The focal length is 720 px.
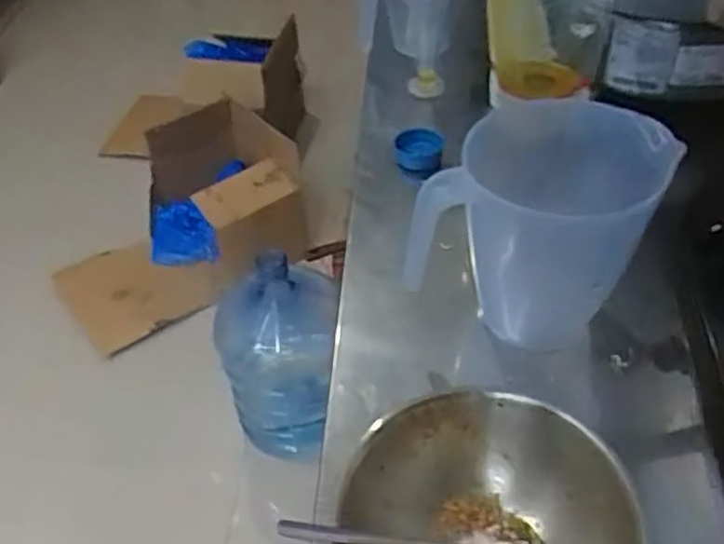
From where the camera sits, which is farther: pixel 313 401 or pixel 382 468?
pixel 313 401

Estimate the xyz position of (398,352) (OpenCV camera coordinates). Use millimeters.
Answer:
(39, 85, 757)

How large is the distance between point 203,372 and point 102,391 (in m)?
0.30

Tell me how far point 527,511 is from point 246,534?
3.823 ft

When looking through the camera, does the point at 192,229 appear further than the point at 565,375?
Yes

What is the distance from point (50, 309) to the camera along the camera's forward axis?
1921 mm

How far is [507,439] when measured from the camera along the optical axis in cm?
53.6

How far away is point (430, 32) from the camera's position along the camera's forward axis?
0.98m

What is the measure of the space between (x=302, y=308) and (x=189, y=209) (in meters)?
0.73

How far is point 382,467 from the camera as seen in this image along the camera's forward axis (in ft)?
1.68

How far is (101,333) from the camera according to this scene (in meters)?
1.89

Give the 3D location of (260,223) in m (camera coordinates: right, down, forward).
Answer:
(-0.257, -0.123, 1.814)

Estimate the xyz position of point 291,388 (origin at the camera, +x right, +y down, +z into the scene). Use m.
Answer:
(-0.141, 0.234, 1.443)

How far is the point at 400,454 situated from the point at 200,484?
51.96 inches

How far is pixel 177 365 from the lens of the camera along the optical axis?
1843 millimetres

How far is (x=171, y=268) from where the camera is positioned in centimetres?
195.9

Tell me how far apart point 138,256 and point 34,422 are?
1.819ft

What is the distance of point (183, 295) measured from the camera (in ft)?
6.25

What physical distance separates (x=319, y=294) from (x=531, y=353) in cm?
74.8

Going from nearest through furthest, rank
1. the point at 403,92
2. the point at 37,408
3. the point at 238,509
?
the point at 403,92 → the point at 238,509 → the point at 37,408

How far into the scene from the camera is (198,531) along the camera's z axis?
1.65 m

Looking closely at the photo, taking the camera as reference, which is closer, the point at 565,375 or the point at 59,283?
the point at 565,375

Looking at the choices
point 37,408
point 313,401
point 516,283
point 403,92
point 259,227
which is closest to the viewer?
point 516,283
